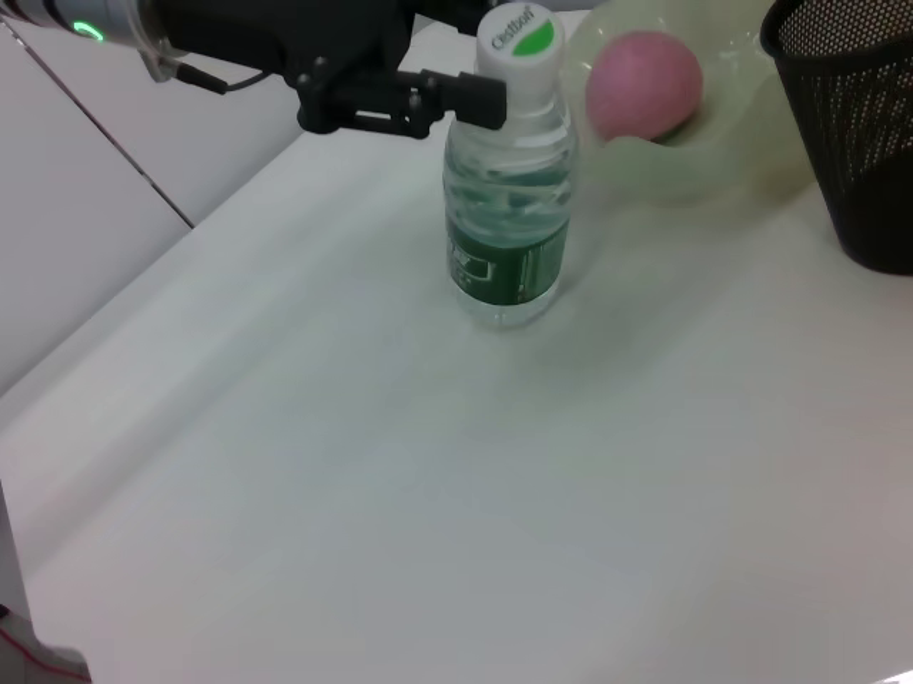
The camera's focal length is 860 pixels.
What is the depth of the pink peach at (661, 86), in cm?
46.3
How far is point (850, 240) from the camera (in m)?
0.357
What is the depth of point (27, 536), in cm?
58.1
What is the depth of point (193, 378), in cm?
62.1
